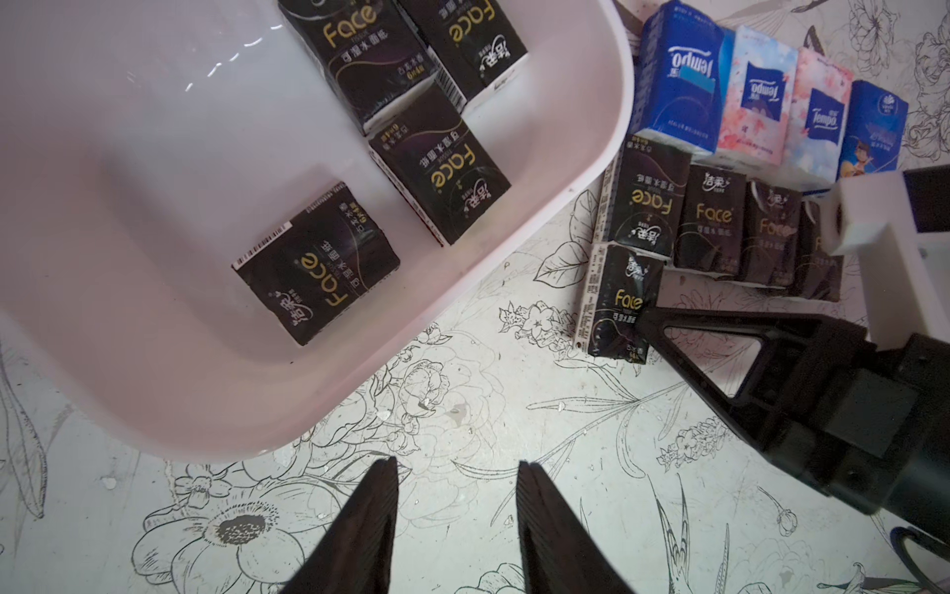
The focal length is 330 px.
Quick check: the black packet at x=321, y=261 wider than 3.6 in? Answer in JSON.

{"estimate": false}

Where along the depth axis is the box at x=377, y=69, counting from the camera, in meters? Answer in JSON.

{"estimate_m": 0.160}

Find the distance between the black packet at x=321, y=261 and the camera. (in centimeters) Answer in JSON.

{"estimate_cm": 15.8}

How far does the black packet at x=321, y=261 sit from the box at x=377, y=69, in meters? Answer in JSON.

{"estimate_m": 0.090}

